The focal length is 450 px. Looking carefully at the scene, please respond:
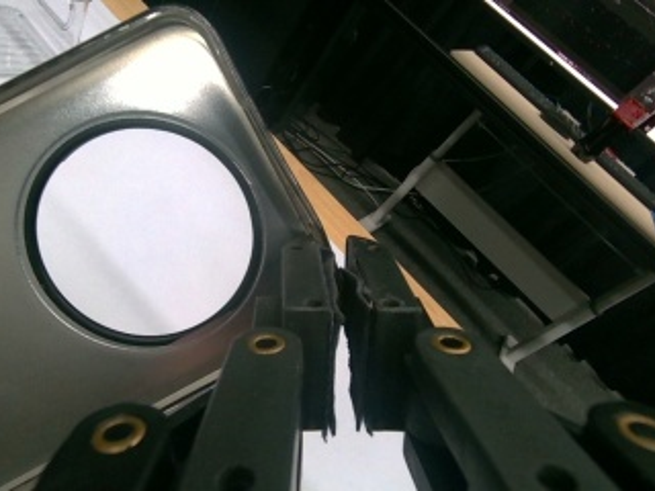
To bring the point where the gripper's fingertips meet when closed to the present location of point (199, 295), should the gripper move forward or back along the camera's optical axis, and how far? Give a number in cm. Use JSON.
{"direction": "back", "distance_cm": 2.4}

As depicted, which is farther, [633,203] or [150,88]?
[633,203]

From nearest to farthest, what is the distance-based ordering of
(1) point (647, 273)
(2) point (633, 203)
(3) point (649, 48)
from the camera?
(2) point (633, 203) → (3) point (649, 48) → (1) point (647, 273)

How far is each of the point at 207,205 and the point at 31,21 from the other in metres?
0.423

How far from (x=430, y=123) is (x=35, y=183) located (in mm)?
2078

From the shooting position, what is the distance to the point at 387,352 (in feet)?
0.256

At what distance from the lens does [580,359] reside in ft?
6.874

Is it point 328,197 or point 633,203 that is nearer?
point 328,197

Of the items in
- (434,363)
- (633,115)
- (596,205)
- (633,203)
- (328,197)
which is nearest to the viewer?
(434,363)

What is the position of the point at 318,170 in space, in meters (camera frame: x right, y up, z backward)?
(-0.043, 0.320, -1.910)

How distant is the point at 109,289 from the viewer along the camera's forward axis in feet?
0.275

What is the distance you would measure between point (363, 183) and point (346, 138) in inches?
11.69

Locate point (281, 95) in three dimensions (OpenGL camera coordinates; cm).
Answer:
(-16.7, 53.9, -158.3)

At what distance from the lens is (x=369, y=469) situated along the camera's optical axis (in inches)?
11.93

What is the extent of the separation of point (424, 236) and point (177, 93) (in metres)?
2.026

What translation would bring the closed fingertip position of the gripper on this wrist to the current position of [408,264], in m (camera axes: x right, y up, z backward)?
(0.321, -0.070, -1.703)

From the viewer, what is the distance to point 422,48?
1.033m

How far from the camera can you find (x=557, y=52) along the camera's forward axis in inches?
55.21

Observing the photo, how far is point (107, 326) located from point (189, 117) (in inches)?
1.73

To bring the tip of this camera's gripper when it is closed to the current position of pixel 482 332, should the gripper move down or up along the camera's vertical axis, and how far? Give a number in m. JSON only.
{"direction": "down", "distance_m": 0.337}

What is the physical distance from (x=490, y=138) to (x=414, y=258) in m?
0.546

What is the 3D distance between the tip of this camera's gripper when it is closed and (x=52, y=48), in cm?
39.6

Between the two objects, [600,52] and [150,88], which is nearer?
[150,88]

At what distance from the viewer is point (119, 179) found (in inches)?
3.26

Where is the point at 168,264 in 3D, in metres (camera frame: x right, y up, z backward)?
(-0.032, -0.004, -0.087)

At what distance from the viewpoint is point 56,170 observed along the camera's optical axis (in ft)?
0.264

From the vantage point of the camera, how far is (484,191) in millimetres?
1970
